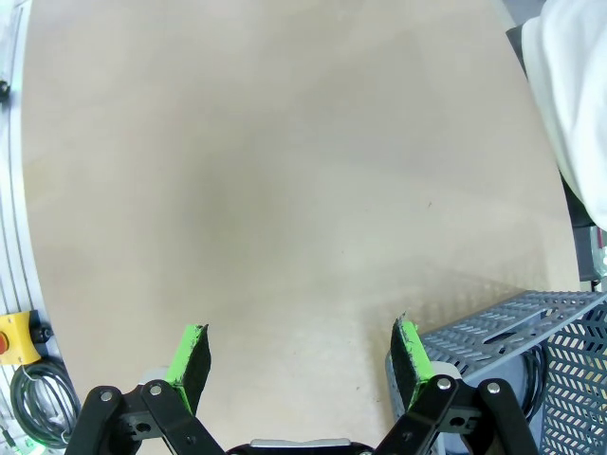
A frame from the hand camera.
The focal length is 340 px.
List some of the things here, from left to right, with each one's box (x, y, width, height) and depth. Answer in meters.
black coiled cable: [10, 359, 70, 90], 0.378 m
gray plastic basket: [421, 291, 186, 164], 0.275 m
black coiled cable: [522, 344, 26, 78], 0.313 m

